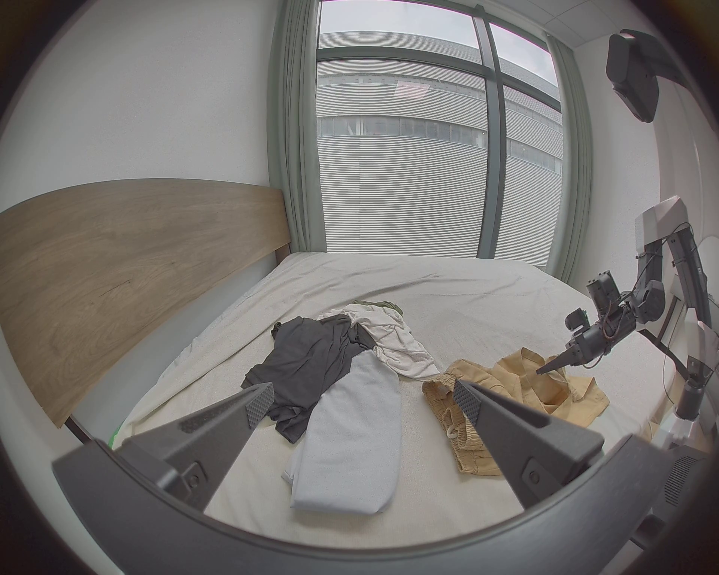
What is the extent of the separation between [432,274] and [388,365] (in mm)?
719

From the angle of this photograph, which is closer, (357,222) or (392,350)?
(392,350)

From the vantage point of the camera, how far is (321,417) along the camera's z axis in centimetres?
29.1

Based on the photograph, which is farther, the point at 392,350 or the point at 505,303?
the point at 505,303

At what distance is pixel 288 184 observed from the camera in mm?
1203

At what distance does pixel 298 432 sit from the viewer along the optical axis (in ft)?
0.878

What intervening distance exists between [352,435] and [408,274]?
0.834m

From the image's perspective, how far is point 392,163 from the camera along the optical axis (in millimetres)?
1296

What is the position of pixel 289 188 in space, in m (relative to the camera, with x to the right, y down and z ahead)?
(-0.482, -0.684, 1.214)

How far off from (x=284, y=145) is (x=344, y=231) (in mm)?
771

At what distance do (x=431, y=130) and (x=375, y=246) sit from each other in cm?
102.8

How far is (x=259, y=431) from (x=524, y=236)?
2.116m

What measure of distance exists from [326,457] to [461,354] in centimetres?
41.0

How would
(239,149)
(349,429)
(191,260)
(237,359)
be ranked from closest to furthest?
(349,429)
(237,359)
(191,260)
(239,149)

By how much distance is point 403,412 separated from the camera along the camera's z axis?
33.1 cm

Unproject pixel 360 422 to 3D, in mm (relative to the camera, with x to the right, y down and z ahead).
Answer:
(2, 238, 300)

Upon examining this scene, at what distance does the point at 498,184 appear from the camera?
1193mm

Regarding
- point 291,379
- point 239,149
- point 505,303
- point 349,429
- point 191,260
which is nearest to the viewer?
point 349,429

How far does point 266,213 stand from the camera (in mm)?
1028

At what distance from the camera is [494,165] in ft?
3.872

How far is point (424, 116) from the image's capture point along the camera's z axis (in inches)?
44.59

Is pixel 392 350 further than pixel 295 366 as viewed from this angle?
Yes

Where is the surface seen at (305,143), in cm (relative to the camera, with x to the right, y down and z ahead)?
(-34.7, -94.0, 106.4)
